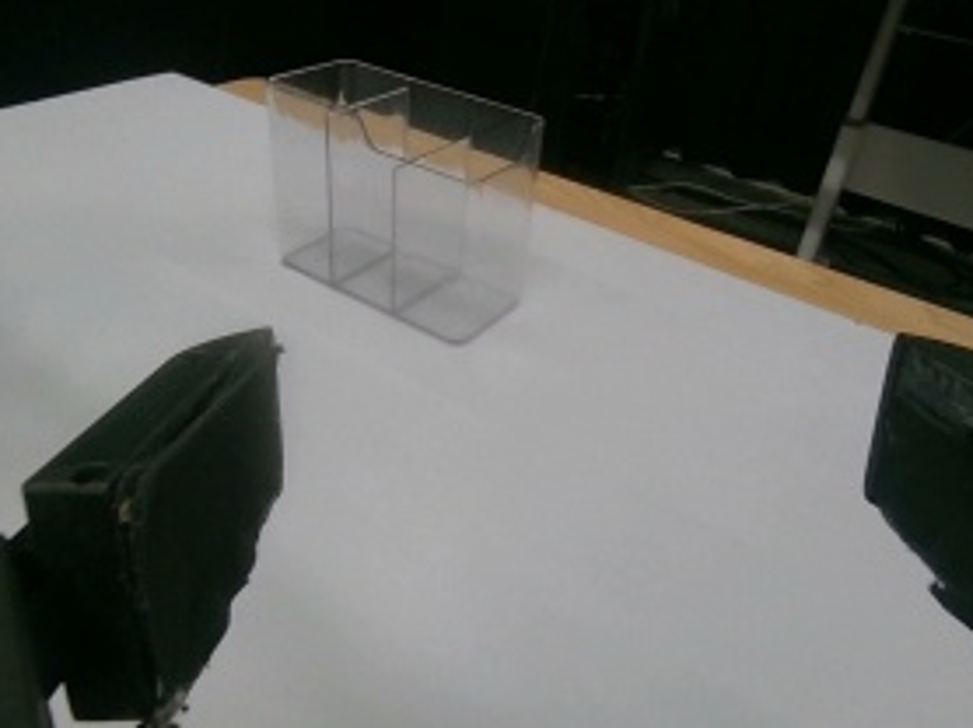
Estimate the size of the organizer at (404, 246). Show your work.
Real size ≈ 13.4 cm
Opposite edges: (275, 161), (525, 238)
Size in the image = √((525 − 275)² + (238 − 161)²) = 262 px
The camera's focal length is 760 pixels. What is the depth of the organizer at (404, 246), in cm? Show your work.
Distance = focal length × real size ÷ size in the image = 760 × 13.4 ÷ 262 = 38.9 cm
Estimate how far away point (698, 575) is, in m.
0.27
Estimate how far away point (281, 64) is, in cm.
164.6
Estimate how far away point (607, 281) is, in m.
0.44
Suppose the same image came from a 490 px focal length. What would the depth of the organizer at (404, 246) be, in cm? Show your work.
Distance = focal length × real size ÷ size in the image = 490 × 13.4 ÷ 262 = 25.1 cm
